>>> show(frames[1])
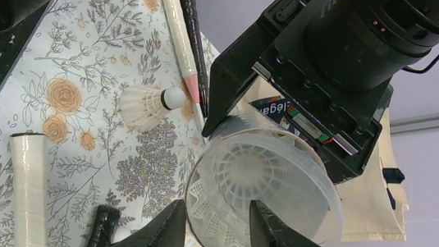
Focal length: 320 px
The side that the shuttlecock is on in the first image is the left.
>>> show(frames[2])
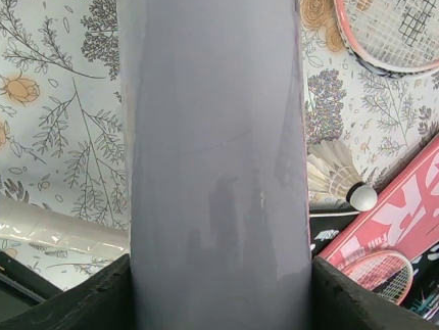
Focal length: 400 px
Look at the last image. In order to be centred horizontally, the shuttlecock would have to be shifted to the left.
